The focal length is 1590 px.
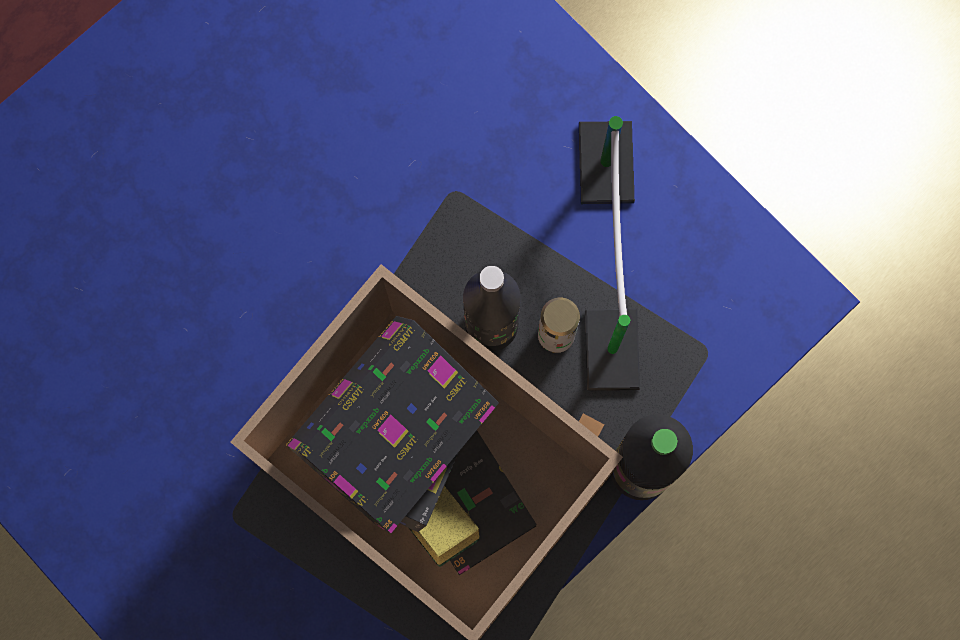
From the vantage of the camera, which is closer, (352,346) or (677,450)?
(677,450)

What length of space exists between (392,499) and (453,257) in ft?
1.446

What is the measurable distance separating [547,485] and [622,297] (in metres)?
0.309

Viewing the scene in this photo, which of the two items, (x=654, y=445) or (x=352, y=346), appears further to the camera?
(x=352, y=346)

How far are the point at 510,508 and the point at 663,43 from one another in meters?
1.349

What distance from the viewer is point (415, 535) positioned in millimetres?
2153

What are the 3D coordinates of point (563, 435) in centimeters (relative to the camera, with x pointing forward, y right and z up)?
(213.5, 11.2, -15.5)

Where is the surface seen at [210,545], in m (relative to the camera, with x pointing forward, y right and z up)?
(2.221, -0.376, -0.314)

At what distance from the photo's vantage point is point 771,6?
10.599 feet

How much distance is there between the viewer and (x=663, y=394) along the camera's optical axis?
88.96 inches

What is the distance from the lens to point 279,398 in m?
2.040

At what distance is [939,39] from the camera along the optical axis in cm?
321.4

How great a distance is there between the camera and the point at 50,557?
221.9 cm

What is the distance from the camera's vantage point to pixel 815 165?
10.376 feet

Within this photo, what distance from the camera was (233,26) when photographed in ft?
7.794

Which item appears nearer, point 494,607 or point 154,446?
point 494,607

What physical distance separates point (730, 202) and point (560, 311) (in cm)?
34.5
